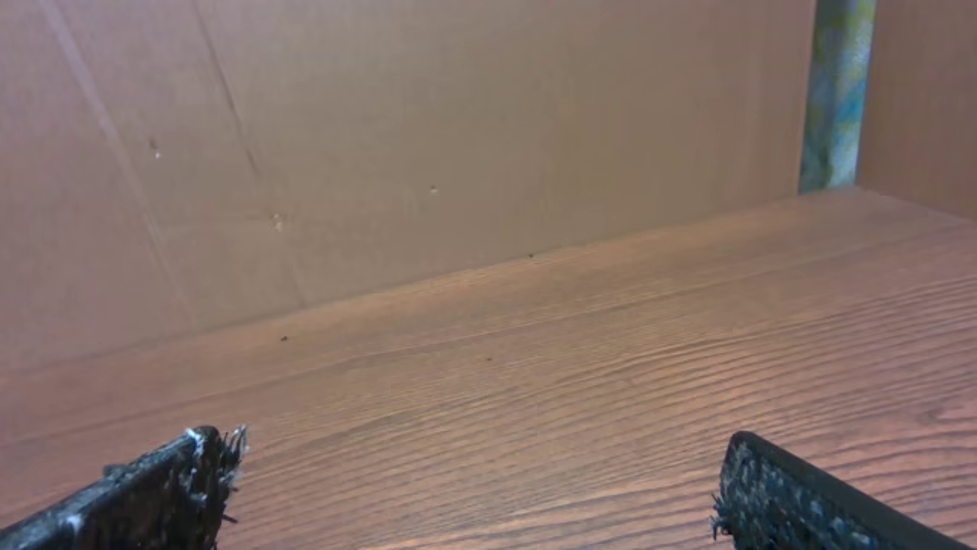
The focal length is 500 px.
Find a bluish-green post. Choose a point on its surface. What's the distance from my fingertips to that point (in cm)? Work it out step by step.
Where the fingertips would meet: pixel (483, 454), depth ≈ 9.5 cm
Bluish-green post: pixel (838, 92), depth ≈ 61.7 cm
Ahead = object depth - fingertip depth = 61.7 - 9.5 = 52.2 cm
Right of the fingertips ≈ 44.6 cm
Down from the fingertips ≈ -26.1 cm
Distance = √(ahead² + right² + down²) = √(52.2² + 44.6² + (-26.1)²) = 73.5 cm
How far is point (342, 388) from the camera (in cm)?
46.0
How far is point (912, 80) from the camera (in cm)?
55.3
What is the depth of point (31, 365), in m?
0.630
